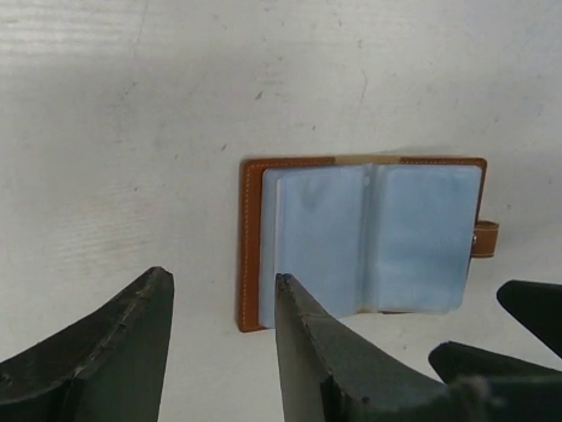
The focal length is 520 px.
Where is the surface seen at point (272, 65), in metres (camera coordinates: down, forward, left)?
(-0.078, 0.285, 0.005)

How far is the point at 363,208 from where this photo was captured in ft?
1.044

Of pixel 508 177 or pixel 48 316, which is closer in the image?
pixel 48 316

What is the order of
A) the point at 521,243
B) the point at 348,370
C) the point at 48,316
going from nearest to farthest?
the point at 348,370 → the point at 48,316 → the point at 521,243

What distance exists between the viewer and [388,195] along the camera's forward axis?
321 mm

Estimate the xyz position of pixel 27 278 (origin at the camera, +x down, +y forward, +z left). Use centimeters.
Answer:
(3.5, 26.0, 13.1)

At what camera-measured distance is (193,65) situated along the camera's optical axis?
0.878 feet

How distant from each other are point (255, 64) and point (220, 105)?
0.029 meters

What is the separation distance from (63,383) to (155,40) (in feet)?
0.721

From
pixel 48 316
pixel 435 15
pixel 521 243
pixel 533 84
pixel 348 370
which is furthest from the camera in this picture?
pixel 521 243

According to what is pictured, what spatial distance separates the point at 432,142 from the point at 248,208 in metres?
0.129

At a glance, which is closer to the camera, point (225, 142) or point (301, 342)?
point (301, 342)

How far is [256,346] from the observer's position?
32.6 cm

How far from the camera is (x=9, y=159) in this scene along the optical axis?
0.243m

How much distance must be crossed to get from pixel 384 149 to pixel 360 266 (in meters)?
0.073

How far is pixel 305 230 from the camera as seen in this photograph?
0.997ft

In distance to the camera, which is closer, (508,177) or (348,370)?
(348,370)

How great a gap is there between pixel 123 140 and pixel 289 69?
0.098 metres

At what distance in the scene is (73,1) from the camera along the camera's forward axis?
0.780 feet

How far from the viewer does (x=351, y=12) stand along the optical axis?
29.5 centimetres

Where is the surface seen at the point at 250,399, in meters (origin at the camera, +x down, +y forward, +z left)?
(0.122, 0.334, 0.020)

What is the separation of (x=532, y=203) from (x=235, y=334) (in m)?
0.233

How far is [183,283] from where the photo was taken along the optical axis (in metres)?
0.296
